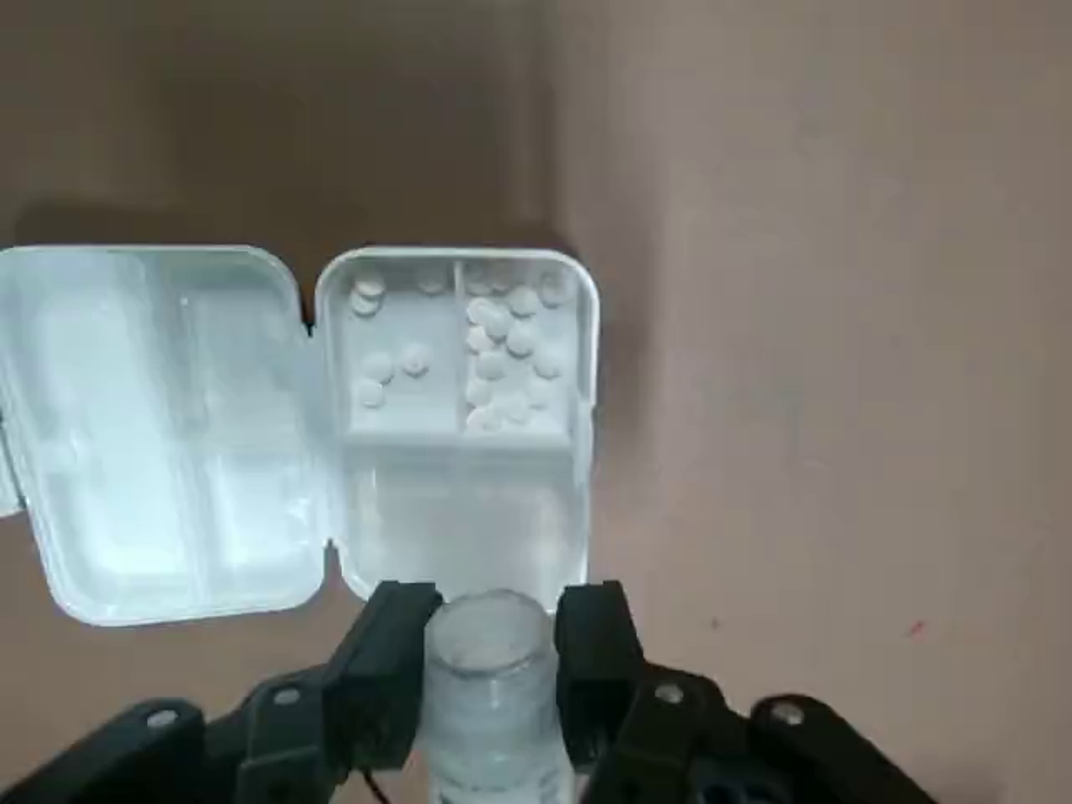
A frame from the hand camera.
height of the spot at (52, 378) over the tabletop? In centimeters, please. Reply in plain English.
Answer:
The spot at (52, 378) is 2.0 centimeters above the tabletop.
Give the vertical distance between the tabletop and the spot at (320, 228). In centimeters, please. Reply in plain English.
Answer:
Relative to the tabletop, the height of the spot at (320, 228) is 0.0 centimeters.
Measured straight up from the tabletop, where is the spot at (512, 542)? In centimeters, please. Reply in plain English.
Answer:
The spot at (512, 542) is 2.0 centimeters above the tabletop.
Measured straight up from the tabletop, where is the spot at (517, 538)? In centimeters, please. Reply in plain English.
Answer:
The spot at (517, 538) is 2.0 centimeters above the tabletop.
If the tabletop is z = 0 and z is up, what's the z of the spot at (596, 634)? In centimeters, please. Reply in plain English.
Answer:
Relative to the tabletop, the height of the spot at (596, 634) is 8.9 centimeters.
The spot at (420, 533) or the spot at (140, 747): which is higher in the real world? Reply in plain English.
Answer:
Of the spot at (420, 533) and the spot at (140, 747), the spot at (140, 747) is higher.
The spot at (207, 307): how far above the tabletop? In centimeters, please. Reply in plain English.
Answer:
Relative to the tabletop, the height of the spot at (207, 307) is 1.6 centimeters.
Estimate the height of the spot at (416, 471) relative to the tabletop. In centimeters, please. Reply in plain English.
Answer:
The spot at (416, 471) is 1.6 centimeters above the tabletop.
